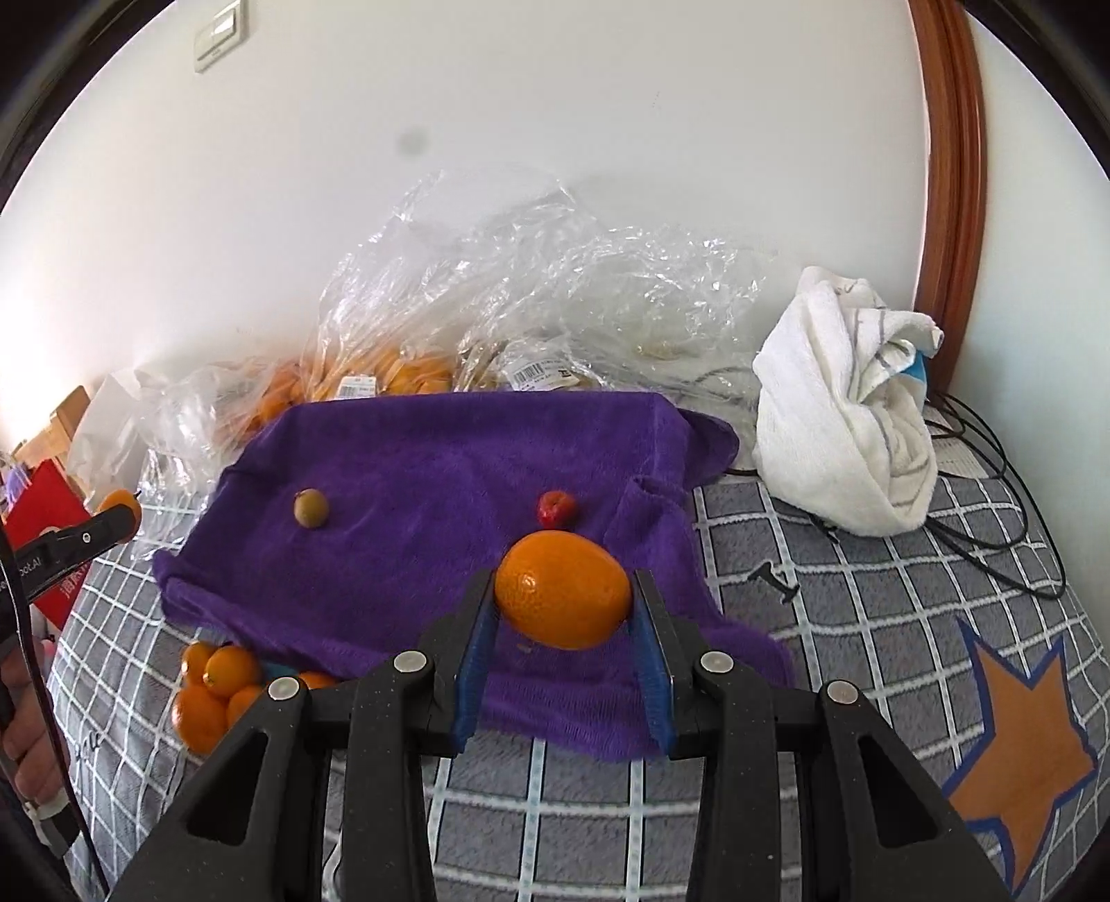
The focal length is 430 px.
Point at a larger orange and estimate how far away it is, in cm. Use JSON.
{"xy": [560, 587], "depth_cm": 10.3}
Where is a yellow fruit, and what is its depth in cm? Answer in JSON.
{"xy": [233, 668], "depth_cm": 16.2}
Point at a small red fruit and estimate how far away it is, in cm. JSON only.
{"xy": [556, 508], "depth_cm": 23.7}
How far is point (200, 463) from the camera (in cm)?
30.9
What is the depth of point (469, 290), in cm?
36.5
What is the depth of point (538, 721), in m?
0.15
